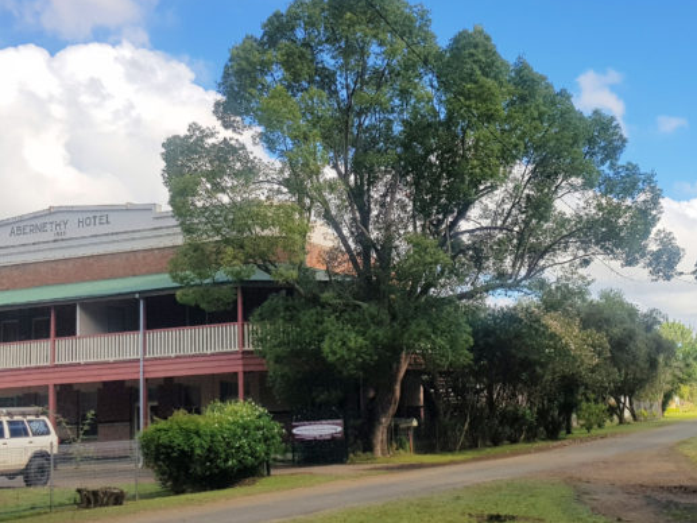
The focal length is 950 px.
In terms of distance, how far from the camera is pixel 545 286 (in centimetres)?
2837

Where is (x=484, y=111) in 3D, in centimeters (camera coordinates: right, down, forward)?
(353, -390, 2441)

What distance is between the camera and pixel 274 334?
85.5ft

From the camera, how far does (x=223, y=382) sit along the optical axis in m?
33.9

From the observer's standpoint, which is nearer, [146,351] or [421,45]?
[421,45]

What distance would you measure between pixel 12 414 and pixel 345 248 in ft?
32.7

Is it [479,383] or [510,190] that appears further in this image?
[479,383]

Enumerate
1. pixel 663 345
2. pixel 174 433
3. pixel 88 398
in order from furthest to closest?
1. pixel 663 345
2. pixel 88 398
3. pixel 174 433

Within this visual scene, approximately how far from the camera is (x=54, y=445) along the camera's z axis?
2279 centimetres

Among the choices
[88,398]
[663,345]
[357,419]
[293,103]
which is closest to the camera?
[293,103]

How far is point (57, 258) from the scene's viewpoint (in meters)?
36.7

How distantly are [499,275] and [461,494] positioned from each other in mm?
12760

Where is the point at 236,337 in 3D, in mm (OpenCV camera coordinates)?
(-3448, 2341, 29638)

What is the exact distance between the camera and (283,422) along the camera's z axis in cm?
3108

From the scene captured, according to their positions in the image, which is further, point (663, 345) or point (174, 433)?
point (663, 345)

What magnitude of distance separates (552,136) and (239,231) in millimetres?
9080

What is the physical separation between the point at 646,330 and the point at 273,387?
24529 millimetres

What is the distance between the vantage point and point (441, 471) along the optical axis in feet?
76.0

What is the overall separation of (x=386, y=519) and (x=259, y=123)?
14.6 metres

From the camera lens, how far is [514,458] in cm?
2704

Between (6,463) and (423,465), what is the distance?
10492mm

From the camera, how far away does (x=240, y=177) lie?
25.6 m

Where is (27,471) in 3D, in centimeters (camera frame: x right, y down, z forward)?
(-714, 466, 2165)
